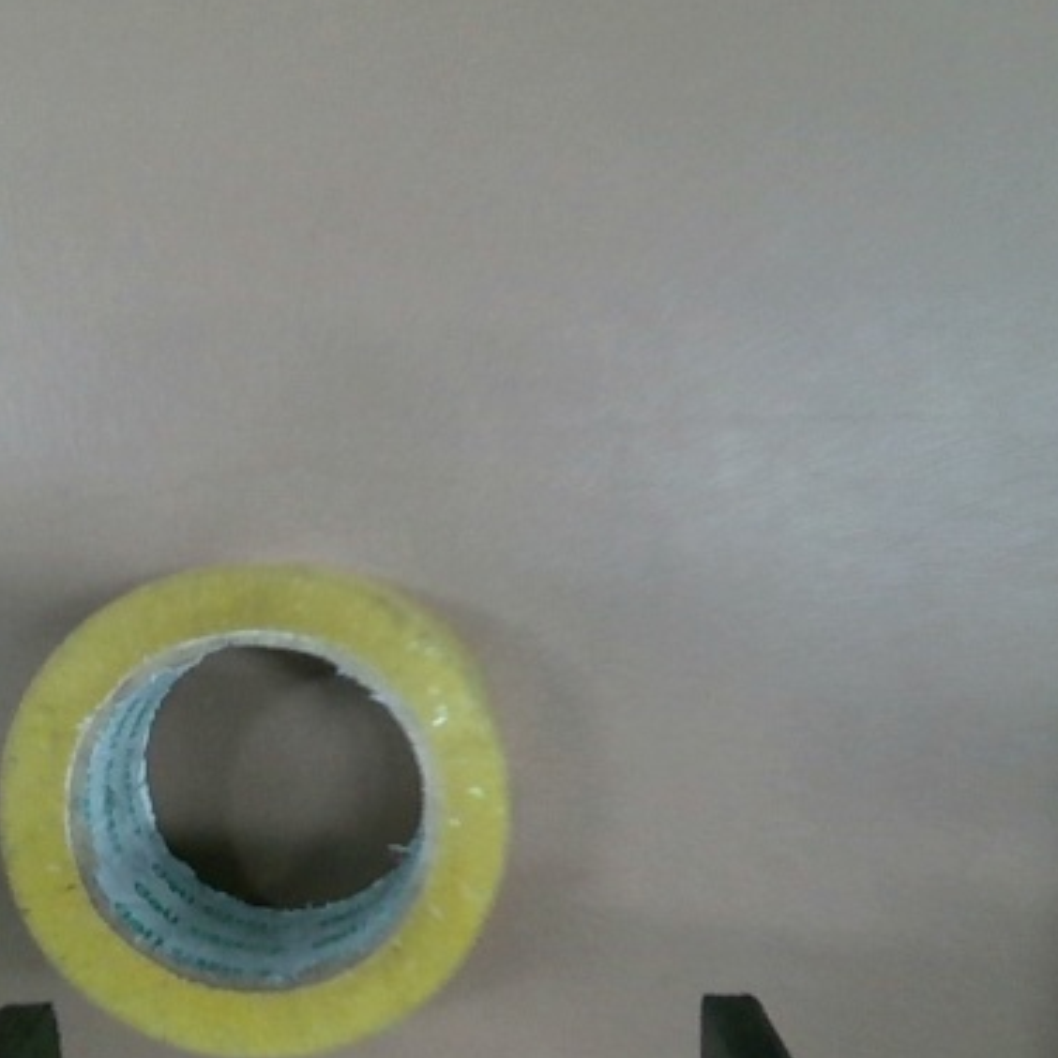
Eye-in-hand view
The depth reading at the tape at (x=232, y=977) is 0.237 meters.
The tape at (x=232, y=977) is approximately 0.107 meters in width.
